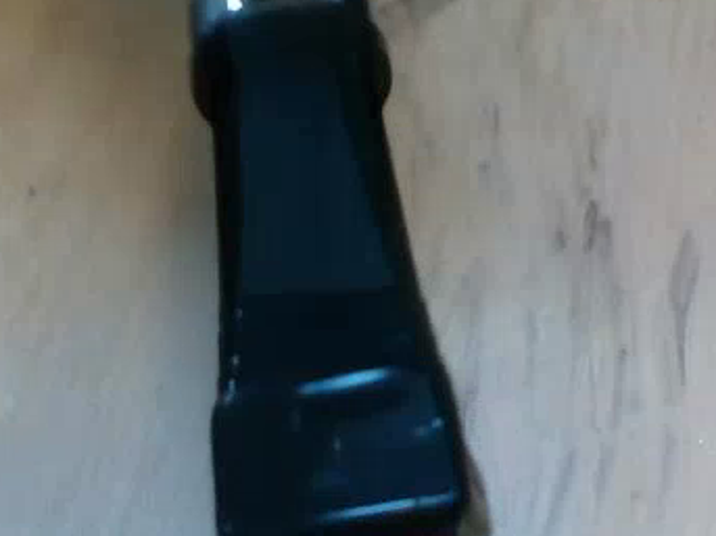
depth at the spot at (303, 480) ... 4.9 in
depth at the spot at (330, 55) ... 6.4 in
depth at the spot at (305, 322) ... 5.4 in
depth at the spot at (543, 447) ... 10.8 in
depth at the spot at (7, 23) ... 13.1 in
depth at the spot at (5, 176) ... 12.3 in
